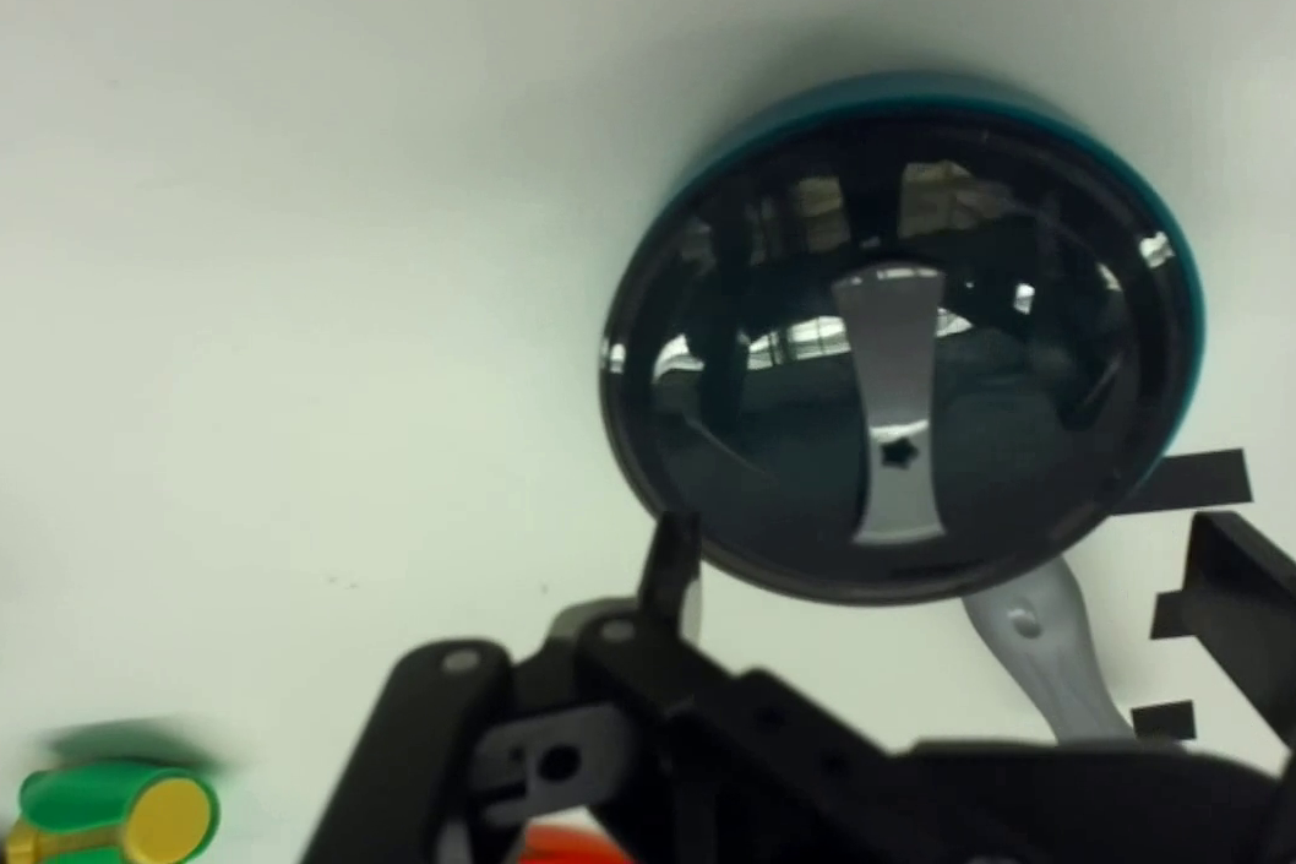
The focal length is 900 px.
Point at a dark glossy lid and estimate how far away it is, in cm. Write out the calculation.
Pixel: (904, 341)
Edge pixels: (605, 344), (1195, 361)
Span in the image = sqrt((1195 - 605)^2 + (361 - 344)^2) = 590 px
Actual span ≈ 11.7 cm
Distance = focal length * actual span / span in the image = 900 * 11.7 / 590 = 17.8 cm
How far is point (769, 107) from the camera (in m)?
0.171
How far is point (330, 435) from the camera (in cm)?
22.8
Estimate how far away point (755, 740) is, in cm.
8.8
